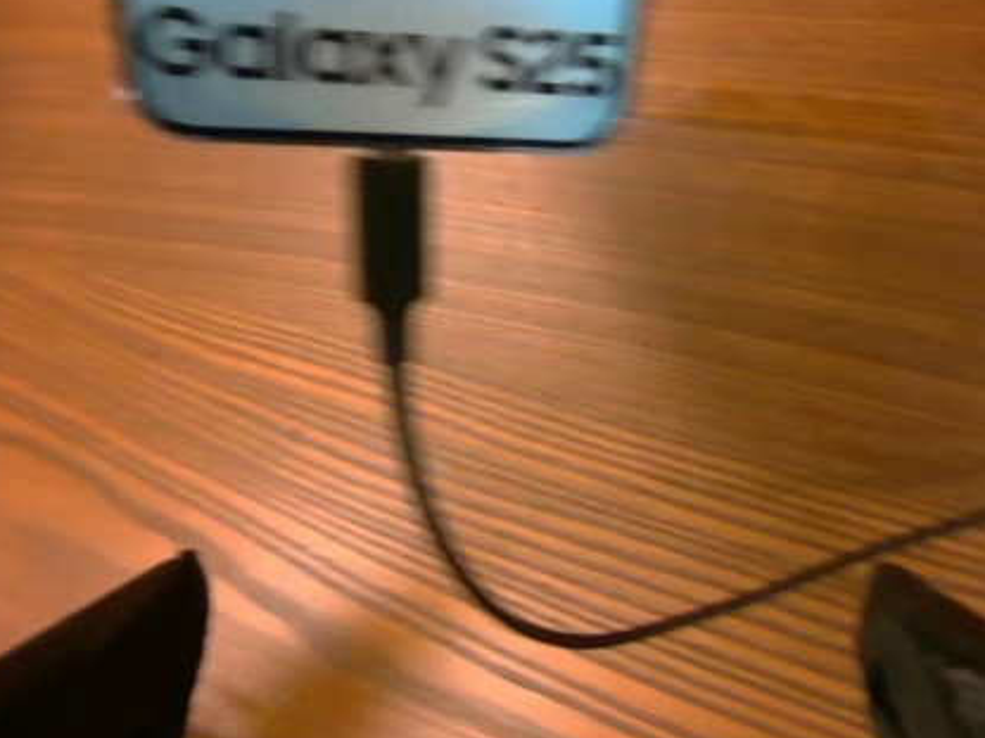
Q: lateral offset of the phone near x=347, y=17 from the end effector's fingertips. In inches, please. left by 0.9
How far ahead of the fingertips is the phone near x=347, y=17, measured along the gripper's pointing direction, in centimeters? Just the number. 3.3
